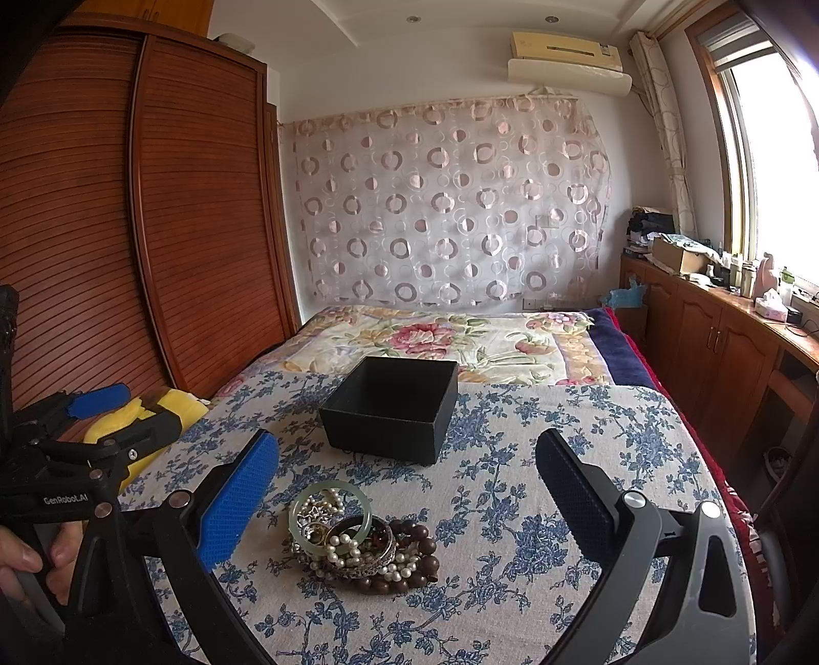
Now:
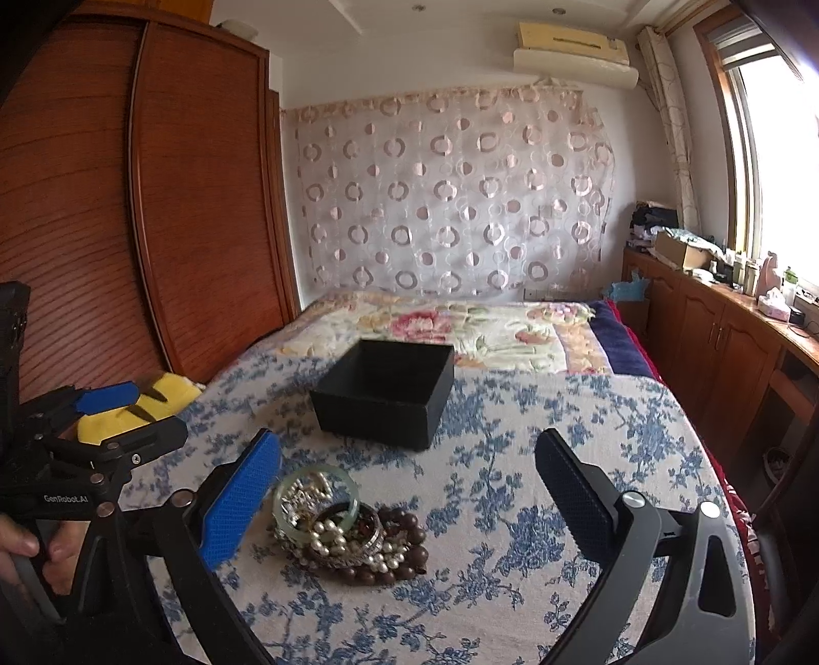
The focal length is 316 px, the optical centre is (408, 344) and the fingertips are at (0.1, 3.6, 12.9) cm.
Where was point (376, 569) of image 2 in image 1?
[390, 578]
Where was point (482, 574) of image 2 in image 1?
[491, 580]
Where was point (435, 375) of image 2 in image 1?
[441, 393]
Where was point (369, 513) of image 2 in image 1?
[381, 526]
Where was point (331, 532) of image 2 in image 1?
[346, 545]
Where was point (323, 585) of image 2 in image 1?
[339, 596]
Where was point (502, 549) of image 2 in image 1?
[509, 556]
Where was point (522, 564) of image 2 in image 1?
[527, 570]
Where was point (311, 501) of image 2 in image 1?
[324, 515]
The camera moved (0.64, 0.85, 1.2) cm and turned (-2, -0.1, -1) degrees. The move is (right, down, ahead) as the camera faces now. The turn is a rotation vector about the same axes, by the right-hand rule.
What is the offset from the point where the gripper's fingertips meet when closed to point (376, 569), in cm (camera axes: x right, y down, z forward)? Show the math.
In image 1: (390, 578)
Lens distortion: too large to triangulate
Depth: about 17.6 cm
Right of the camera: about -2.2 cm
Down from the camera: about 15.4 cm
From the fingertips = (right, down, depth) - fingertips = (-2.2, 15.4, 17.6) - (0.1, 3.6, 12.9) = (-2.3, 11.8, 4.7) cm
If I closed now, would that point be between the fingertips? no
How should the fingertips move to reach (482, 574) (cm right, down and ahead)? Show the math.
In image 1: (491, 580)
Lens distortion: too large to triangulate
Depth: about 17.7 cm
Right of the camera: about 5.3 cm
Down from the camera: about 16.4 cm
From the fingertips = (right, down, depth) - fingertips = (5.3, 16.4, 17.7) - (0.1, 3.6, 12.9) = (5.2, 12.8, 4.8) cm
If I closed now, would that point be between the fingertips? no
